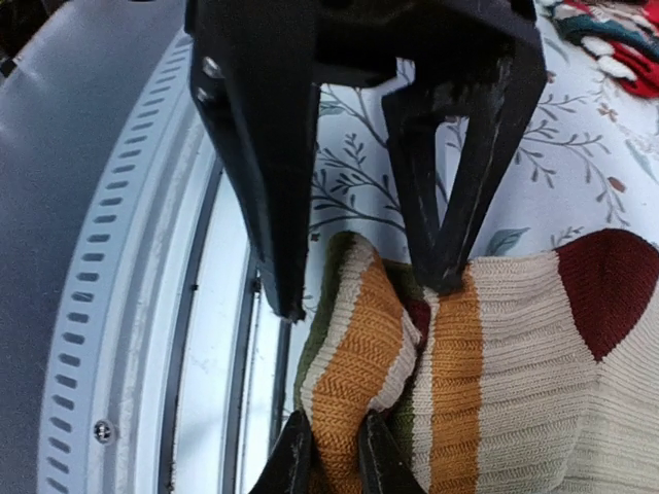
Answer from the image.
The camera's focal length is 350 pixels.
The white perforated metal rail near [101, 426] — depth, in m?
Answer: Roughly 0.113 meters.
